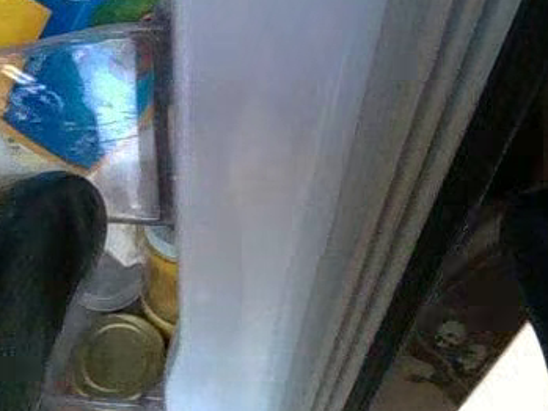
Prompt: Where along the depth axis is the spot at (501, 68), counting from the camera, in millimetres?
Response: Approximately 90 millimetres.

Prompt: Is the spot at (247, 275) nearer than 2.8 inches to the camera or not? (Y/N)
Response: N.

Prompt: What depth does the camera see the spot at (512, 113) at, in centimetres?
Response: Approximately 9.5 centimetres.

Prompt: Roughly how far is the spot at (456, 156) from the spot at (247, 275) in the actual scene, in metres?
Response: Approximately 0.052 metres.

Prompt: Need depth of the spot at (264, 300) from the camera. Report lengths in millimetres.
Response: Approximately 140 millimetres.

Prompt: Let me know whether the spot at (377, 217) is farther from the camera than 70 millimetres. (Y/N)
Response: Y.

